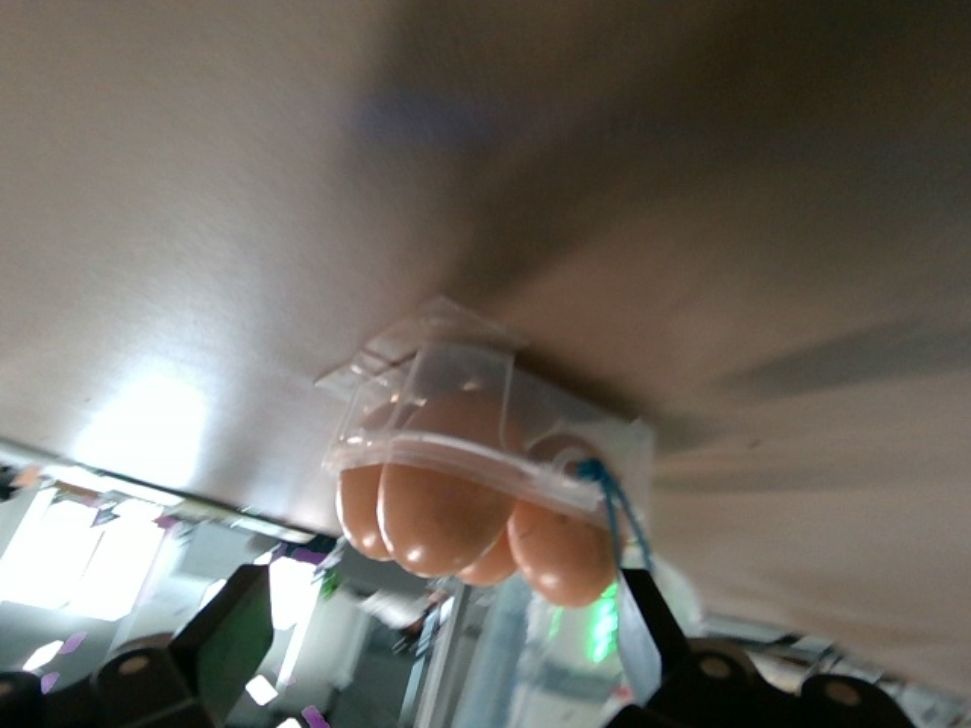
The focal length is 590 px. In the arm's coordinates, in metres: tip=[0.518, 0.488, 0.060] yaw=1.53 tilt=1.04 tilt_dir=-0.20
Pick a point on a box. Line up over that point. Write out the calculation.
Box: pixel (455, 440)
Spot straight below the gripper: (459, 549)
Error right in the picture ≈ -0.008 m
Error up in the picture ≈ 0.015 m
Picture right, in the arm's axes = (cos(yaw), sin(yaw)) = (cos(1.53), sin(1.53)) = (0.041, 0.999)
Picture up, in the arm's axes = (-sin(yaw), cos(yaw)) = (-0.999, 0.041)
Move = error right * picture right + error up * picture up = -0.008 * (0.041, 0.999) + 0.015 * (-0.999, 0.041) = (-0.015, -0.007) m
Goal = tip + move = (0.518, 0.488) + (-0.015, -0.007) = (0.503, 0.481) m
Length of the move = sqrt((-0.015)^2 + (-0.007)^2) = 0.017 m
Lined up before the move (within 0.02 m)? 0.017 < 0.02, so yes
